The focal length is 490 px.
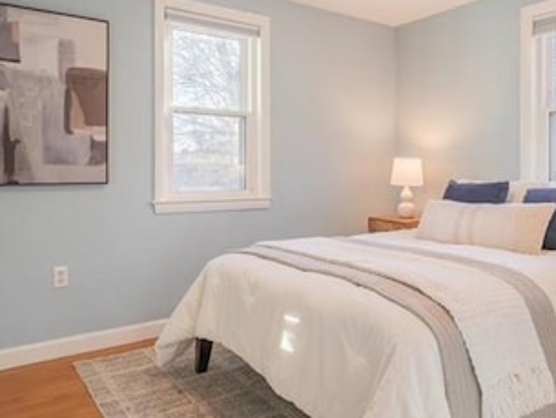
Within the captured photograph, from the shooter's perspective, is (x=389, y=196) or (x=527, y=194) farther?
(x=389, y=196)

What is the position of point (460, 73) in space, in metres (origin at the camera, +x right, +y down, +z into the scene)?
(1.48, -1.10, 3.80)

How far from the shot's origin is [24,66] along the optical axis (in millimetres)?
2724

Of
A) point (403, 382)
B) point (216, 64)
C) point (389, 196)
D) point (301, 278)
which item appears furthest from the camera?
point (389, 196)

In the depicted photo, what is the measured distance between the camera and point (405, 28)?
167 inches

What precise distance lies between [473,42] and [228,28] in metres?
1.90

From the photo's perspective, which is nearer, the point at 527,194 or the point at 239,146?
the point at 527,194

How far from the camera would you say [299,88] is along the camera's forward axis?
3.85m

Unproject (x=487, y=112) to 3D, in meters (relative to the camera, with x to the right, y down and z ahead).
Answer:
(1.61, -0.75, 3.61)

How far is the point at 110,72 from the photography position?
3007 mm

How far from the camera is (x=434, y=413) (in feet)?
4.55

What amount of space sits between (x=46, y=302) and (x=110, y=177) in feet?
2.61

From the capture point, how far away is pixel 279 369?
76.4 inches

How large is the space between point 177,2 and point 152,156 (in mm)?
1048

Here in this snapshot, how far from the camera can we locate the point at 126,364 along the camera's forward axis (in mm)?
2859

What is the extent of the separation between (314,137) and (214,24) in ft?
3.89

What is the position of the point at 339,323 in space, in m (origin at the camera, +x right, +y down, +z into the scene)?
(0.22, 0.38, 1.69)

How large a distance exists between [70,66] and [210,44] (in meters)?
1.03

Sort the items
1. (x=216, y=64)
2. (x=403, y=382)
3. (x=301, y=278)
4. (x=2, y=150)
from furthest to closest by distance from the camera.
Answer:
1. (x=216, y=64)
2. (x=2, y=150)
3. (x=301, y=278)
4. (x=403, y=382)

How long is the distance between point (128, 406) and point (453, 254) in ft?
5.46

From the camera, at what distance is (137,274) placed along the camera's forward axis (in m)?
3.24

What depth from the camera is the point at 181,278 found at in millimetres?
3406

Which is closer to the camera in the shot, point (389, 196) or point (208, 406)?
point (208, 406)
